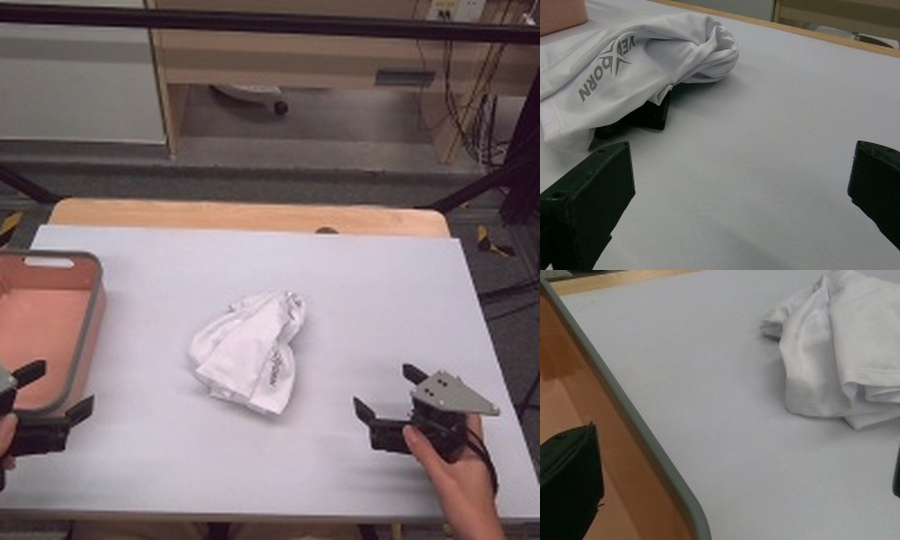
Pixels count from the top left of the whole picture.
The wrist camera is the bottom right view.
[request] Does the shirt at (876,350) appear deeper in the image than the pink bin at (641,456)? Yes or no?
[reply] yes
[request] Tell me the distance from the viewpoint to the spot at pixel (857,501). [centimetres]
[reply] 22.1 centimetres
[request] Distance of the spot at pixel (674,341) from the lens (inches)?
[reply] 13.7 inches
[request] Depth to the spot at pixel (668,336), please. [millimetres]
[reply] 355 millimetres
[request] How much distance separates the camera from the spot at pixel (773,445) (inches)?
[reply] 9.9 inches
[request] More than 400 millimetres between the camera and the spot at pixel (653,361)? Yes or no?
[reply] no
